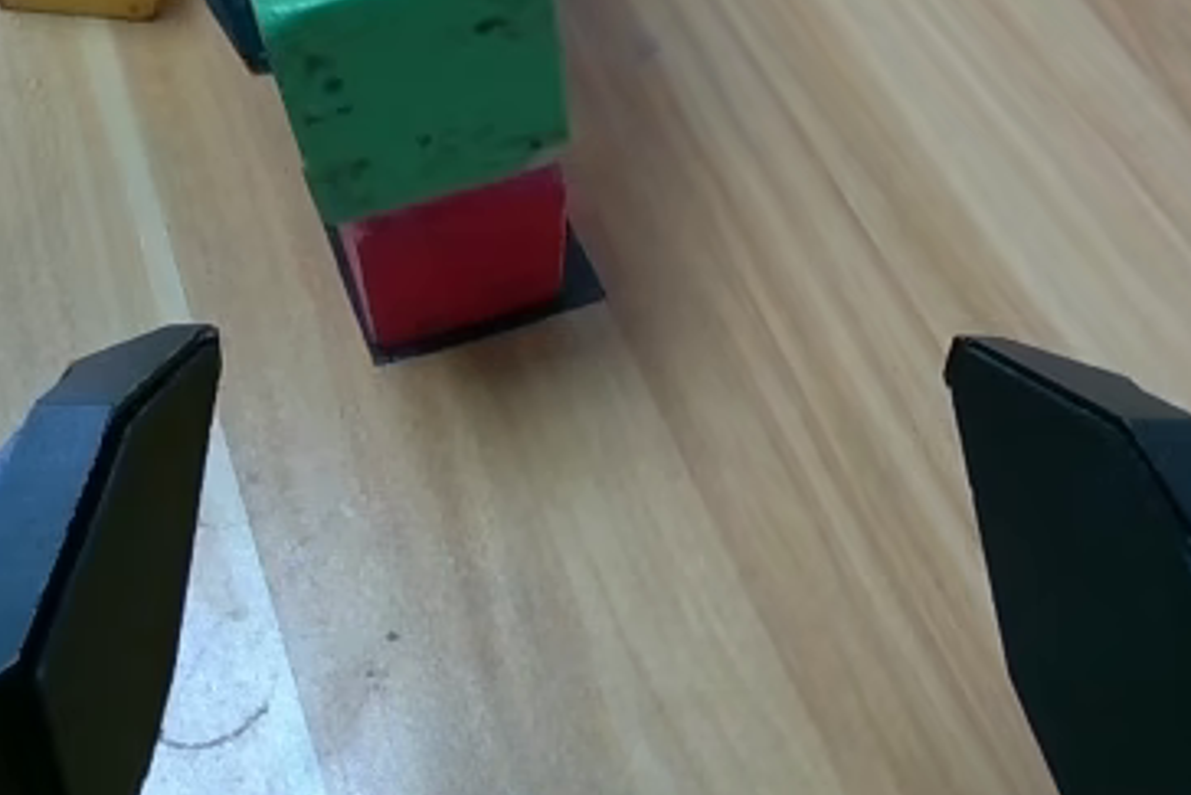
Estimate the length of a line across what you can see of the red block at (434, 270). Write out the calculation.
Actual span: about 4.2 cm
Edge pixels: (353, 294), (567, 231)
Apparent span = sqrt((567 - 353)^2 + (294 - 231)^2) = 223 px
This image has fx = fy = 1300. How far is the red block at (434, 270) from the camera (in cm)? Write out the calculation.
Depth = focal length * actual span / apparent span = 1300 * 4.2 / 223 = 24.5 cm
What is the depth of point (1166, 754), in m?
0.088
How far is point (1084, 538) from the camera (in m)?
0.102
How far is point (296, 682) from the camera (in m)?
0.224
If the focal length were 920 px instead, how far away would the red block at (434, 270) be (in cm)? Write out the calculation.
Depth = focal length * actual span / apparent span = 920 * 4.2 / 223 = 17.3 cm
